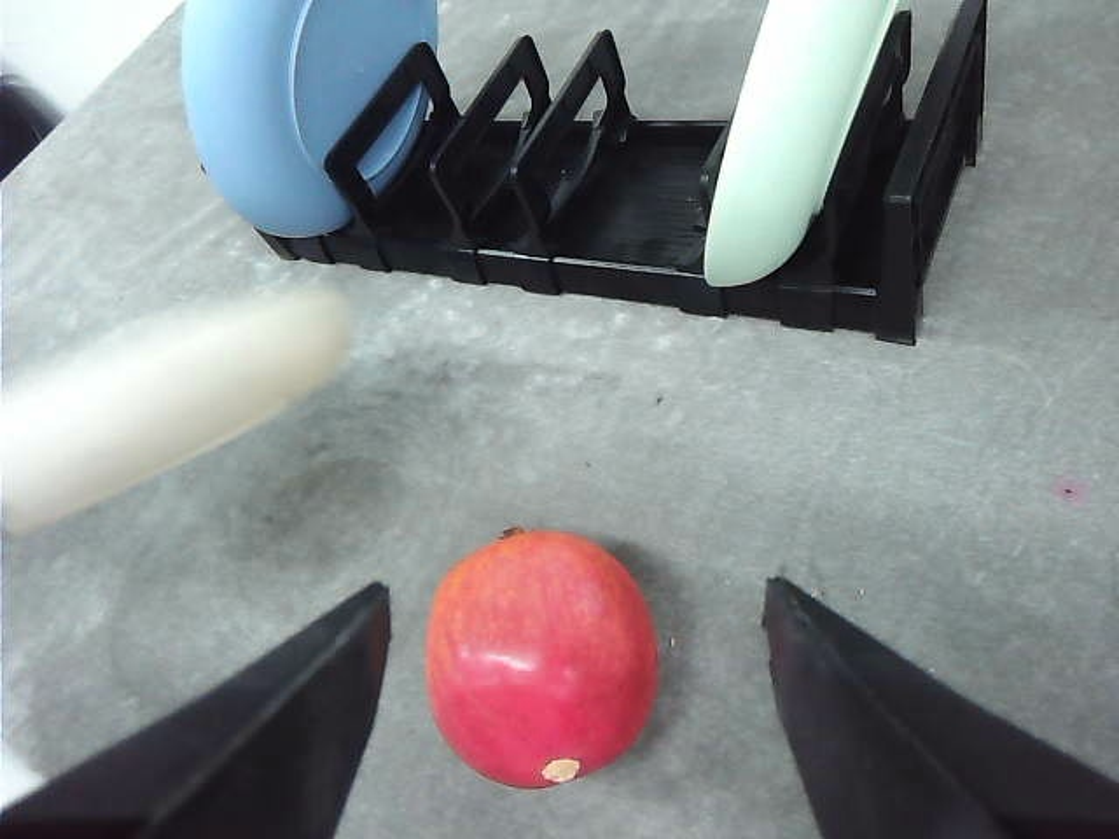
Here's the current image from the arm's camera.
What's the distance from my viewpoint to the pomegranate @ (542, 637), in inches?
9.1 in.

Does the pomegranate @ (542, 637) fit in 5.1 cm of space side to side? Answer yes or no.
No.

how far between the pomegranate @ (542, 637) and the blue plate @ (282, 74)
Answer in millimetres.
288 mm.

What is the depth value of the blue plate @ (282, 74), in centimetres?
36.5 cm.

